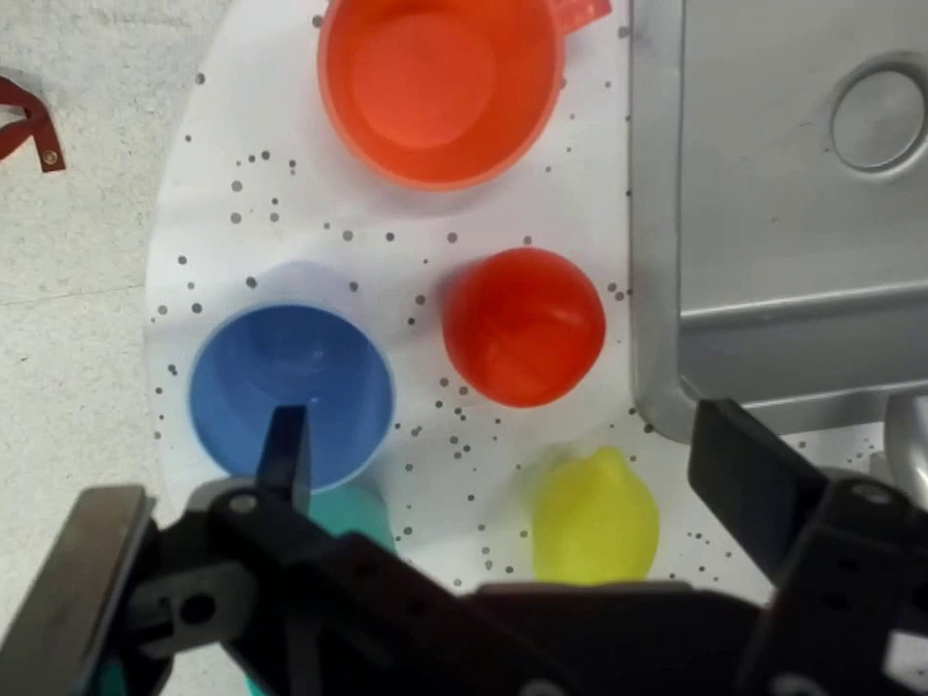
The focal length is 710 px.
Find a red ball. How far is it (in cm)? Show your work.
Position in the image: (525, 328)
Edge pixels: (447, 353), (600, 302)
Size in the image = √((600 − 447)² + (353 − 302)²) = 161 px
Actual size ≈ 4.5 cm
Distance from the camera = focal length × actual size ÷ size in the image = 710 × 4.5 ÷ 161 = 19.8 cm
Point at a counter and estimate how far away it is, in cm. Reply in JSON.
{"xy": [498, 217], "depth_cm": 21.6}
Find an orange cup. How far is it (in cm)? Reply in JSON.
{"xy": [436, 93], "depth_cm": 20.4}
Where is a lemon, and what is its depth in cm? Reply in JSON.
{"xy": [595, 522], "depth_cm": 21.1}
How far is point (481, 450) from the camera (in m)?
0.238
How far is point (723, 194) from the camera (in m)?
0.280
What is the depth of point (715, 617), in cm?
9.1
